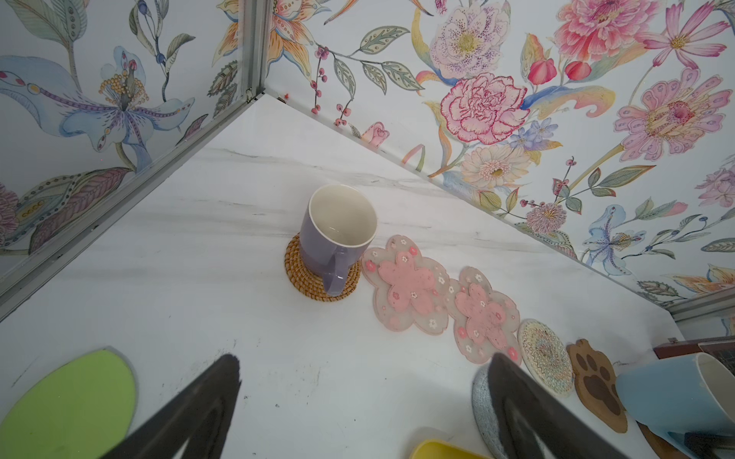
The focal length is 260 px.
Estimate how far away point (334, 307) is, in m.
0.33
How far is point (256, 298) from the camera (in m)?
0.30
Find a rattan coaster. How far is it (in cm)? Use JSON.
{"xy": [307, 282], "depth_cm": 33.1}
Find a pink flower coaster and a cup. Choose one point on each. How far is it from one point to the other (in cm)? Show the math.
Pink flower coaster: at (409, 279), depth ≈ 40.1 cm
Cup: at (670, 381), depth ≈ 36.3 cm
Gap across the image ≈ 38.1 cm
Depth gap = 40.1 − 36.3 = 3.8 cm
Distance = √(gap across the image² + depth gap²) = √(38.1² + 3.8²) = 38.3 cm
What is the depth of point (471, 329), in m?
0.39
